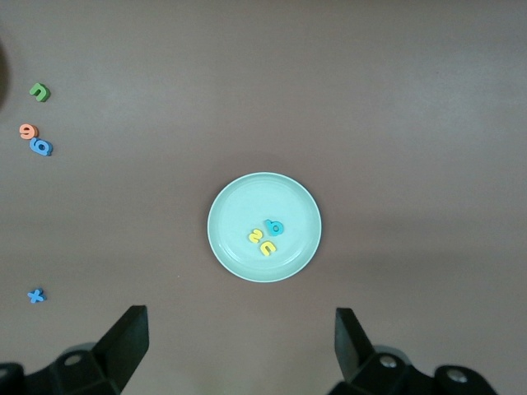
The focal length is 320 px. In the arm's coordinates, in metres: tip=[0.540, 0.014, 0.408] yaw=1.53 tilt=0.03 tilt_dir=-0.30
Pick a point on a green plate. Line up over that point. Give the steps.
Green plate: at (248, 206)
Where the gripper would land: (258, 200)
Gap right in the image ≈ -0.019 m
Gap up in the image ≈ -0.012 m
Image right, in the arm's axes = (cos(yaw), sin(yaw)) = (cos(1.53), sin(1.53)) = (0.041, 0.999)
Image up, in the arm's axes = (-sin(yaw), cos(yaw)) = (-0.999, 0.041)
Move = gap right × image right + gap up × image up = -0.019 × (0.041, 0.999) + (-0.012) × (-0.999, 0.041) = (0.011, -0.019) m
Target = tip + move = (0.540, 0.014) + (0.011, -0.019) = (0.551, -0.005) m
Length of the move = √(0.011² + (-0.019)²) = 0.022 m
Lined up already (within 0.02 m)? 0.022 ≥ 0.02, so no
